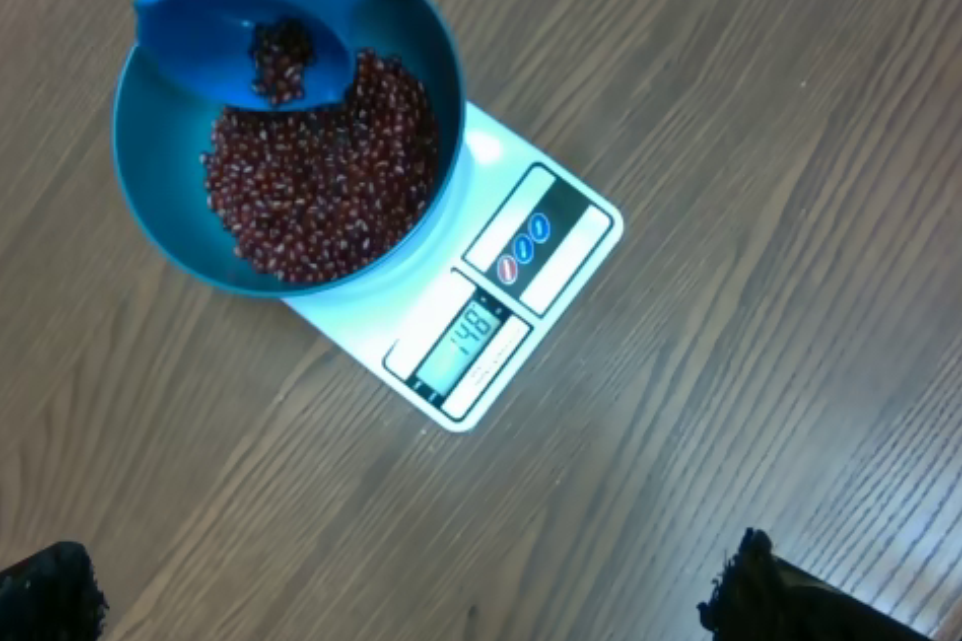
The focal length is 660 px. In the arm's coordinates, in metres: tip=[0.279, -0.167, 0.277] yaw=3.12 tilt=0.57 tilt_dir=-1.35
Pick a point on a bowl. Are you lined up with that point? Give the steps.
Bowl: pixel (163, 116)
Going straight down, the gripper lands at: (495, 453)
Offset right in the image ~ -0.163 m
Offset up in the image ~ 0.172 m
Image right, in the arm's axes = (cos(yaw), sin(yaw)) = (cos(3.12), sin(3.12)) = (-1.000, 0.022)
Image up, in the arm's axes = (-sin(yaw), cos(yaw)) = (-0.022, -1.000)
Move = offset right * image right + offset up * image up = -0.163 * (-1.000, 0.022) + 0.172 * (-0.022, -1.000) = (0.159, -0.176) m
Target = tip + move = (0.279, -0.167) + (0.159, -0.176) = (0.438, -0.343) m
Length of the move = sqrt(0.159**2 + (-0.176)**2) = 0.237 m
Lined up (within 0.02 m)? 0.237 >= 0.02, so no
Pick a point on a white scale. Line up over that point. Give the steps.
White scale: pixel (443, 319)
Going straight down, the gripper lands at: (495, 453)
Offset right in the image ~ -0.027 m
Offset up in the image ~ 0.074 m
Image right, in the arm's axes = (cos(yaw), sin(yaw)) = (cos(3.12), sin(3.12)) = (-1.000, 0.022)
Image up, in the arm's axes = (-sin(yaw), cos(yaw)) = (-0.022, -1.000)
Move = offset right * image right + offset up * image up = -0.027 * (-1.000, 0.022) + 0.074 * (-0.022, -1.000) = (0.025, -0.075) m
Target = tip + move = (0.279, -0.167) + (0.025, -0.075) = (0.304, -0.242) m
Length of the move = sqrt(0.025**2 + (-0.075)**2) = 0.079 m
Lined up before moving (within 0.02 m)? 0.079 >= 0.02, so no
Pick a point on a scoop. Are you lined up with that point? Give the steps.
Scoop: pixel (199, 15)
Going straight down, the gripper lands at: (495, 453)
Offset right in the image ~ -0.108 m
Offset up in the image ~ 0.178 m
Image right, in the arm's axes = (cos(yaw), sin(yaw)) = (cos(3.12), sin(3.12)) = (-1.000, 0.022)
Image up, in the arm's axes = (-sin(yaw), cos(yaw)) = (-0.022, -1.000)
Move = offset right * image right + offset up * image up = -0.108 * (-1.000, 0.022) + 0.178 * (-0.022, -1.000) = (0.104, -0.180) m
Target = tip + move = (0.279, -0.167) + (0.104, -0.180) = (0.383, -0.347) m
Length of the move = sqrt(0.104**2 + (-0.180)**2) = 0.208 m
Lined up (within 0.02 m)? 0.208 >= 0.02, so no
